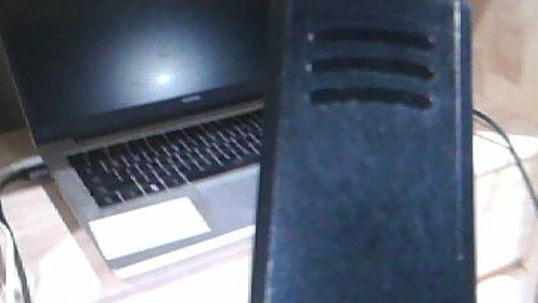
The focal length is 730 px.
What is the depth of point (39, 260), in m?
0.583
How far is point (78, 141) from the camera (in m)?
0.724
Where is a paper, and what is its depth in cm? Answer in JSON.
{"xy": [127, 233], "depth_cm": 59.5}
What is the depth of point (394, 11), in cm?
11.0
